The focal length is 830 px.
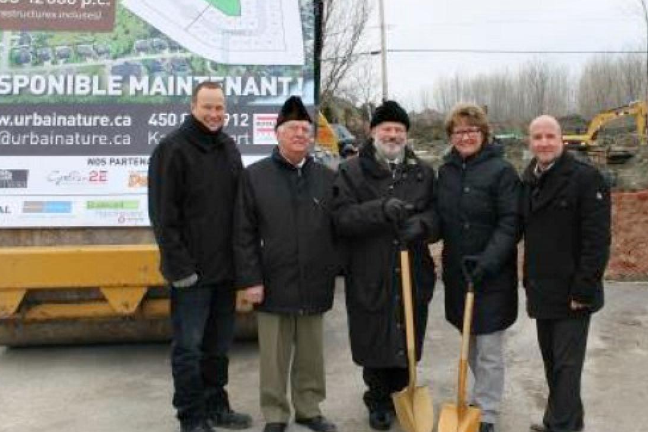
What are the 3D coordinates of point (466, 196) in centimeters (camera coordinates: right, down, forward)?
(75, -10, 438)

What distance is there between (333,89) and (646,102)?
1014cm

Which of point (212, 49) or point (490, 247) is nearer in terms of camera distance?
point (490, 247)

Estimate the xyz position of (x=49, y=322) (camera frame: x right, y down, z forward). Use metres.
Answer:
(-1.86, 0.72, 5.68)

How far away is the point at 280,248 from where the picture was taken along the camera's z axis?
14.6 feet

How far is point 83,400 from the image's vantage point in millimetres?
5235

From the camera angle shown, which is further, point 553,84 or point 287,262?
point 553,84

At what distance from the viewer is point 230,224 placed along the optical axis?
4.49 metres

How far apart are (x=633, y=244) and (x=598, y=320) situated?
2766mm

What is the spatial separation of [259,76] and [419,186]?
5.57 feet

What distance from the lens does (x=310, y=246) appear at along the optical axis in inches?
177

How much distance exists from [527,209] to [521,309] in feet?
10.7

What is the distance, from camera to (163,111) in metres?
5.61

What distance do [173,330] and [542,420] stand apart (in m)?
2.12

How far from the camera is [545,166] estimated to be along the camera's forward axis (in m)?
4.24

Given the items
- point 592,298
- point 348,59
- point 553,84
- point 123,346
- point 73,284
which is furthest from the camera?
point 553,84

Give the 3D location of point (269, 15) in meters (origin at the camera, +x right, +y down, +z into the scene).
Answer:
(-0.38, -1.39, 5.79)

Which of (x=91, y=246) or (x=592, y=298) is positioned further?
(x=91, y=246)

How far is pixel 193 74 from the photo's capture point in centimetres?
568

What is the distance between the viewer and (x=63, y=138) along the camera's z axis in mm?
5462

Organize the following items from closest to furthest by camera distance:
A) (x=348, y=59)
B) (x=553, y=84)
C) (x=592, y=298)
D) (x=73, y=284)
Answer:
(x=592, y=298) < (x=73, y=284) < (x=348, y=59) < (x=553, y=84)

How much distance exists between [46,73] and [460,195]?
2.92m

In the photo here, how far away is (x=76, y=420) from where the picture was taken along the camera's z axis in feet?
16.0
